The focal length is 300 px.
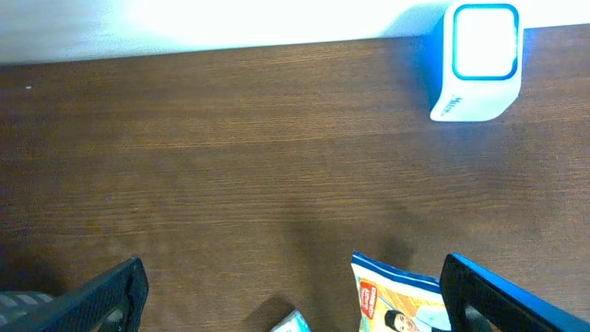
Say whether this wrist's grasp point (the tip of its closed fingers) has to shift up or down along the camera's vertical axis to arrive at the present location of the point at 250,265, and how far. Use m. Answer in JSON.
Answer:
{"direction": "down", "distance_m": 0.081}

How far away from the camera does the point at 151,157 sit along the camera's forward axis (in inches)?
15.35

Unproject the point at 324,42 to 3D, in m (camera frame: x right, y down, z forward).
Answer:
(0.042, -0.180, 0.434)

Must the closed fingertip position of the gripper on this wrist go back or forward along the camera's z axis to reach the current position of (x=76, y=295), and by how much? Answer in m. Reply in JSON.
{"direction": "back", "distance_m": 0.026}

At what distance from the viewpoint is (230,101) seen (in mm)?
410

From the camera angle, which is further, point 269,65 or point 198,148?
point 269,65

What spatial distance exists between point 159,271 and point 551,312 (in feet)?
1.211

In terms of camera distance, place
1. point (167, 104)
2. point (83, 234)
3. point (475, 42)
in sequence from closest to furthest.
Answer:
1. point (475, 42)
2. point (83, 234)
3. point (167, 104)

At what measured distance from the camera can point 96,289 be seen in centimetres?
7.2

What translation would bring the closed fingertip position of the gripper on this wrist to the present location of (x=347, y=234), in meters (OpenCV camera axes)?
(0.062, 0.047, 0.262)

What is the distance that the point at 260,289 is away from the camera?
13.43 inches

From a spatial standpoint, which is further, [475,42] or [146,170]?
[146,170]

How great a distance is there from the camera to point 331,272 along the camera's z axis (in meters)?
0.345

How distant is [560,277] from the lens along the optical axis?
33.8cm

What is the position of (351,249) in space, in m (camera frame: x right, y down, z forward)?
(0.065, 0.097, 0.352)

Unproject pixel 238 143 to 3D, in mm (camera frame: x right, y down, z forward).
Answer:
(-76, -31, 393)

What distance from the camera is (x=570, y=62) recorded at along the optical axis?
41.8cm

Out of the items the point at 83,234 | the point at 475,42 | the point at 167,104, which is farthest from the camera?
the point at 167,104

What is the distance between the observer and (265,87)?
416 millimetres

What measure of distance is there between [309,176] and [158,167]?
0.642 ft

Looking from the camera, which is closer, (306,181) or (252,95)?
(306,181)

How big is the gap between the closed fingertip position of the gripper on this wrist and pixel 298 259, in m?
0.265

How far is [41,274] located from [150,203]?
0.479 feet

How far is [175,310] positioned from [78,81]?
34.6cm

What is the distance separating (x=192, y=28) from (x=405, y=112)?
305mm

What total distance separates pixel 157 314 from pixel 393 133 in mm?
359

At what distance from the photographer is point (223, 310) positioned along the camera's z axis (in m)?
0.335
